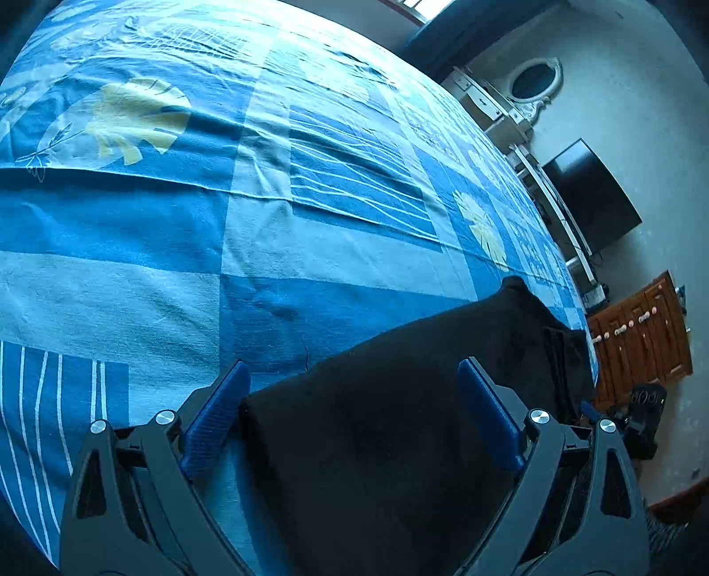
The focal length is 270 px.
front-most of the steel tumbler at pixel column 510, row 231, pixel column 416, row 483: steel tumbler not found
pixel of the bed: column 266, row 222
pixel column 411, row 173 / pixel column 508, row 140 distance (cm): 246.9
